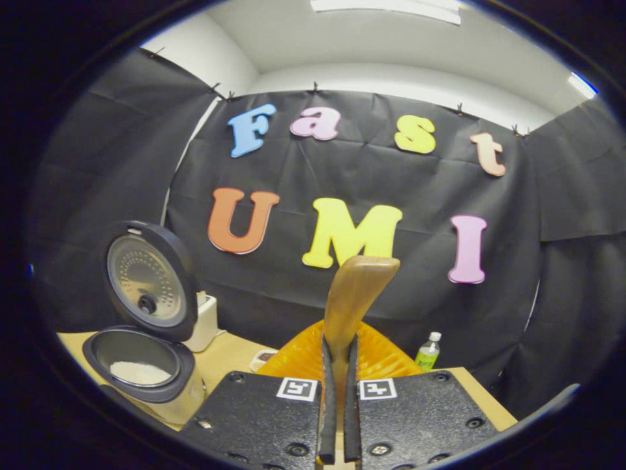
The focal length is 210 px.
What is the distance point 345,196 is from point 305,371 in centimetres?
80.2

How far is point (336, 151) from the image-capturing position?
2.796ft

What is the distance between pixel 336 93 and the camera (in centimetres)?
89.4

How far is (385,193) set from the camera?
80.6 centimetres

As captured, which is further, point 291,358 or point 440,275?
point 440,275

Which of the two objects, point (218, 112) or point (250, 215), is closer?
point (250, 215)

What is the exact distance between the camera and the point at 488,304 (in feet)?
2.051

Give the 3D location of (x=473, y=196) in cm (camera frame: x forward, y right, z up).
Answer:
(72.0, 70.0, 19.9)

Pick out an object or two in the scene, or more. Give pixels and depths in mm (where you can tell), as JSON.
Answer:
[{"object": "green bottle", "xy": [427, 352], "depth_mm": 443}, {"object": "cooker", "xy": [139, 369]}, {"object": "wooden spoon", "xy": [357, 297], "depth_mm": 91}]

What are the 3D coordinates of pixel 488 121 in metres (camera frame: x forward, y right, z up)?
(0.731, 1.019, 0.797)

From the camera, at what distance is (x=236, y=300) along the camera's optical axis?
0.786 metres

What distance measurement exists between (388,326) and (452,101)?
1.481 m

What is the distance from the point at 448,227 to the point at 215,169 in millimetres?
1102

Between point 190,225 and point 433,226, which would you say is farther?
point 190,225

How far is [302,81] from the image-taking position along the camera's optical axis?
95.3 centimetres

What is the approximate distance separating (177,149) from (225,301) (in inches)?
35.35

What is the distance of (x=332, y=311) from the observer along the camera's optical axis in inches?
3.79

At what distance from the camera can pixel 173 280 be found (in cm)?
26.8
